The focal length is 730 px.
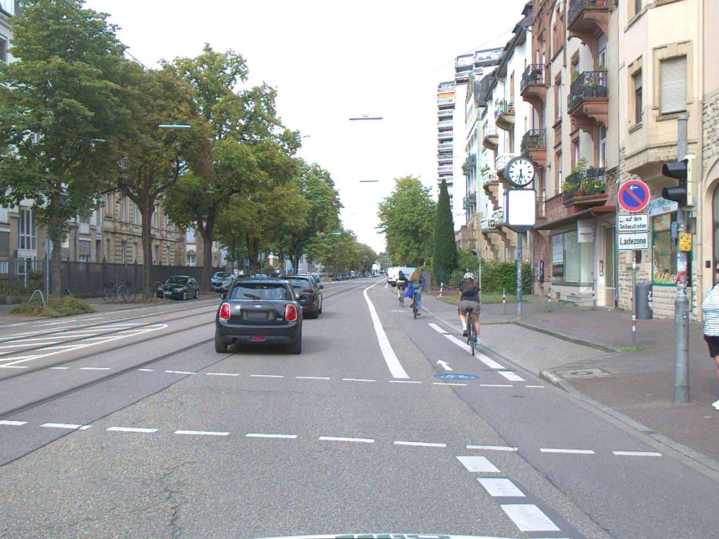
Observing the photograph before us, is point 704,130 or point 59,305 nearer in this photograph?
point 704,130

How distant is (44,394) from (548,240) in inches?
1329

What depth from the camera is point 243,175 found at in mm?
46928

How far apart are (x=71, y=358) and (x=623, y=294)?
20050 mm

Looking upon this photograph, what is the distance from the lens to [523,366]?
1311cm

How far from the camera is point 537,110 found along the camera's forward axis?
42024mm

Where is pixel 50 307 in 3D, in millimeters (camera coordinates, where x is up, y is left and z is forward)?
(-1467, 12430, 29056)

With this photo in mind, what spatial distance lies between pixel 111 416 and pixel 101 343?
857cm

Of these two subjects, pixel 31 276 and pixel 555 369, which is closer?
pixel 555 369

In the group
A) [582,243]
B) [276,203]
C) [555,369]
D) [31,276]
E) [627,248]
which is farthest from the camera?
[276,203]

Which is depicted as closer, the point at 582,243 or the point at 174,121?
the point at 582,243

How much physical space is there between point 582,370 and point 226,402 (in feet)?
19.1

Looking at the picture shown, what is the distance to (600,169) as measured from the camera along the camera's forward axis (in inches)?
1143

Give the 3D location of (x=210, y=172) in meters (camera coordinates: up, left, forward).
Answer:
(5.72, 9.19, 44.64)

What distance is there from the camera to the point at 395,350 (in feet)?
50.5

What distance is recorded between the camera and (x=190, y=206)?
5063 centimetres

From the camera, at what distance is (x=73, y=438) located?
6660 mm

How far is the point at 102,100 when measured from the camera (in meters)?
29.6

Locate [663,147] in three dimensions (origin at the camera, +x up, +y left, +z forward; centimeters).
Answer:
(329, -857, 2048)

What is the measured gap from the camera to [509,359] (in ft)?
47.0

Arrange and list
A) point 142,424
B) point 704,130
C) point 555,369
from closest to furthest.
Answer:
point 142,424 → point 555,369 → point 704,130

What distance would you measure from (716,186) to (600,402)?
12.7m

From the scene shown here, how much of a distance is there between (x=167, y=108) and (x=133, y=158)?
3.30 m
